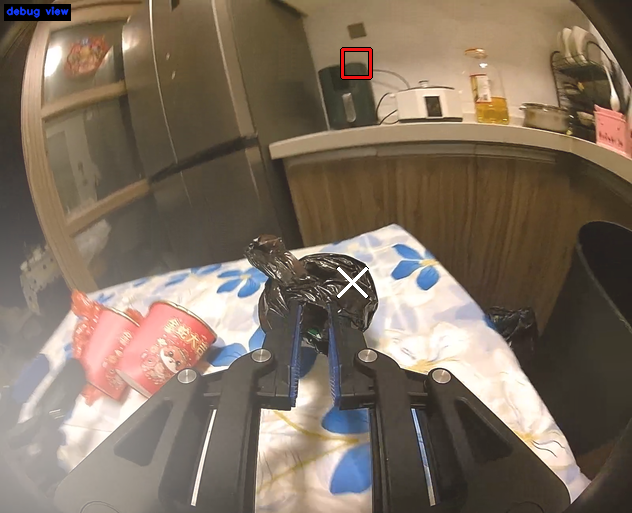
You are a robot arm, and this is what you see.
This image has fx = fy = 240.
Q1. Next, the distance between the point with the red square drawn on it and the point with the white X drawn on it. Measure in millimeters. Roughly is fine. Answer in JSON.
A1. {"value_mm": 1043}

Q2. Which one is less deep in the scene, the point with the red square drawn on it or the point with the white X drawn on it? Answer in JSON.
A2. {"value": "point with the white X drawn on it"}

